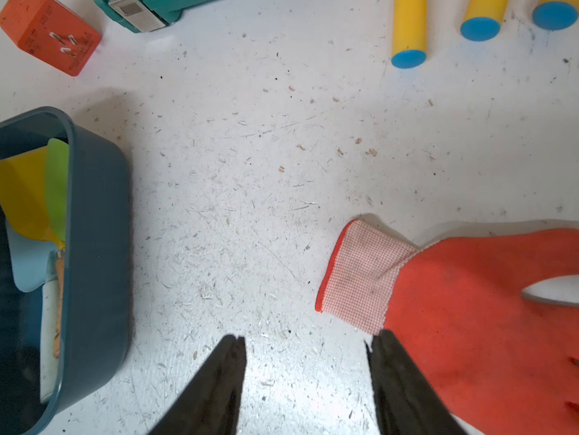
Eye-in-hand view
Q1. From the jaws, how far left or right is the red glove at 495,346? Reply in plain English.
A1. I need to move sideways to line up with the red glove at 495,346, and the move is 0.113 m right.

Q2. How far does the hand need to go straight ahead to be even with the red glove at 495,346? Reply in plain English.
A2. Moving straight along its axis, the tool tip reaches the level of the red glove at 495,346 after 0.045 m.

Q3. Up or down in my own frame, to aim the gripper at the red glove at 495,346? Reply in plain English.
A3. In the gripper's own frame, pointing straight at the red glove at 495,346 requires the gripper to move down.

